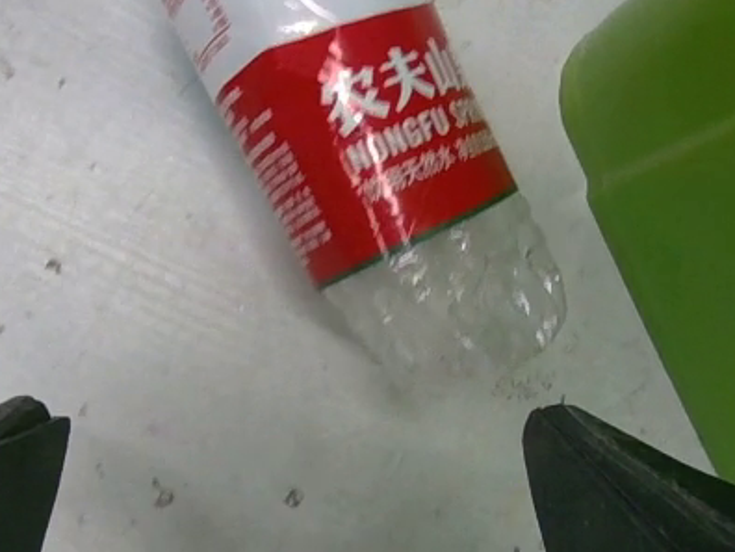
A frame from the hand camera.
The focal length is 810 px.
Measured from the camera, the spot at pixel 212,54 is 0.184 metres away.
Measured from the camera, the spot at pixel 715,289 is 0.221 metres away.
Measured from the camera, the spot at pixel 555,52 is 0.264 metres away.
Measured from the camera, the spot at pixel 604,396 is 0.258 metres away.
Measured from the camera, the spot at pixel 132,393 is 0.221 metres away.
